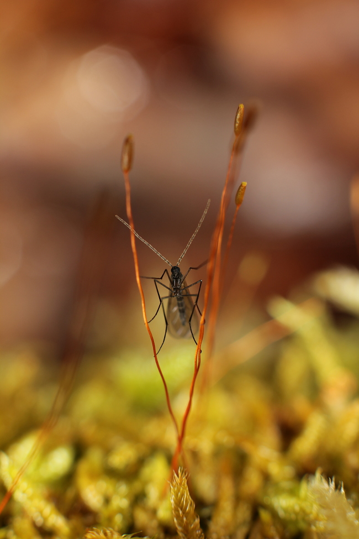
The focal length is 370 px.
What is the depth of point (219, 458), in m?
0.021
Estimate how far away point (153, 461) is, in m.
0.021
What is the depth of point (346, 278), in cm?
2.6
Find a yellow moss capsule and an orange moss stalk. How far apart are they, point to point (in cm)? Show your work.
Yellow moss capsule: at (127, 153), depth ≈ 1.7 cm
Orange moss stalk: at (210, 281), depth ≈ 1.9 cm
Offset across the image ≈ 0.7 cm
Depth offset = 1.9 - 1.7 = 0.2 cm
Straight-line distance = √(offset across the image² + depth offset²) = √(0.7² + 0.2²) = 0.7 cm
